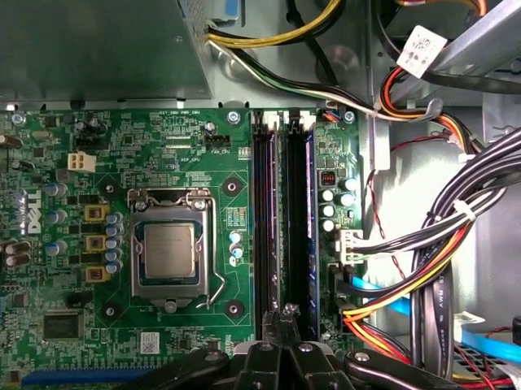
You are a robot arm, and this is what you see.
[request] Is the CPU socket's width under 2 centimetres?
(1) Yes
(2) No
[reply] (2)
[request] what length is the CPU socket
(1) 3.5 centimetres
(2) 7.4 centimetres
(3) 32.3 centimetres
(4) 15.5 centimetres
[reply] (2)
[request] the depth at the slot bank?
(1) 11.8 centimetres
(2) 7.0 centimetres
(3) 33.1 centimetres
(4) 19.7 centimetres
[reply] (4)
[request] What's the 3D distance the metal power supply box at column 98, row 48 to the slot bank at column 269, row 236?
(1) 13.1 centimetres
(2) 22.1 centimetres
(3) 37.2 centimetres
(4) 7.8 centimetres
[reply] (1)
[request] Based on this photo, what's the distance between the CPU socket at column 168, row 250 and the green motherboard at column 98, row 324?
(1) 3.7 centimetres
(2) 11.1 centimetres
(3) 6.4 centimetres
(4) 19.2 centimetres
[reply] (3)
